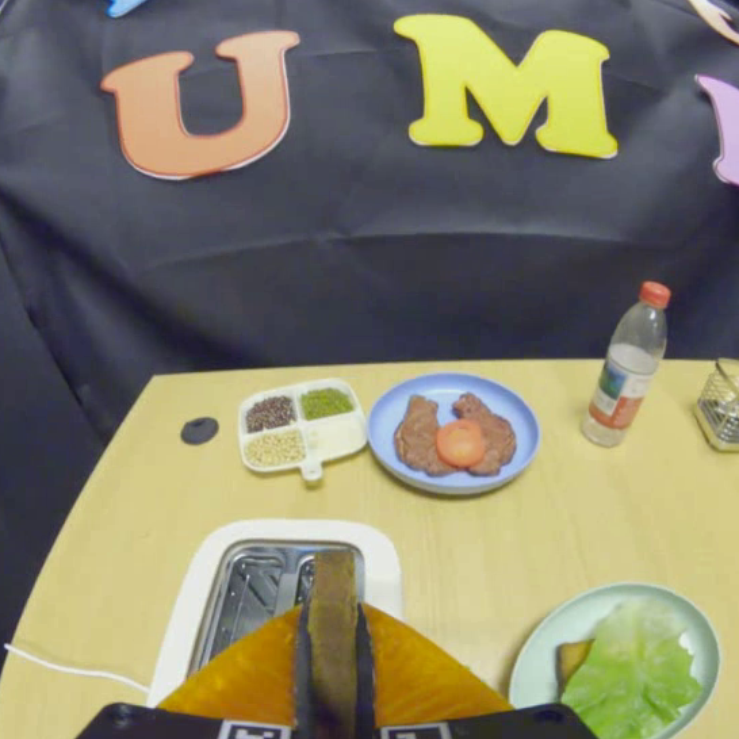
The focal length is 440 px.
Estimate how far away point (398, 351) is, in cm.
76.9
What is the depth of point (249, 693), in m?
0.083
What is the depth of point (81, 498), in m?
0.469
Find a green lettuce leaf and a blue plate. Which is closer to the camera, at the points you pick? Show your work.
Green lettuce leaf: at (632, 686), depth ≈ 22.0 cm
Blue plate: at (445, 386), depth ≈ 57.5 cm
Depths: 22.0 < 57.5
Answer: green lettuce leaf
